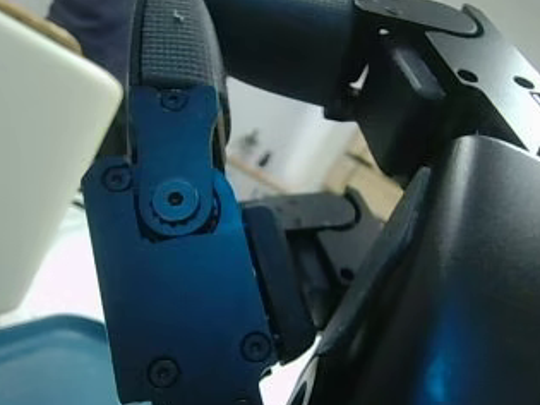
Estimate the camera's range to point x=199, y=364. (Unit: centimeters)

around 7.2cm

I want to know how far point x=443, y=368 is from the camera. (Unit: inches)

around 2.2in

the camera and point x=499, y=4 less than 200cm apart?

nope

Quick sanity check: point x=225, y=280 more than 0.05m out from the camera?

yep

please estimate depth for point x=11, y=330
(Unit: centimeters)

around 29.5cm

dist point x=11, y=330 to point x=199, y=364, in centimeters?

around 26.7cm

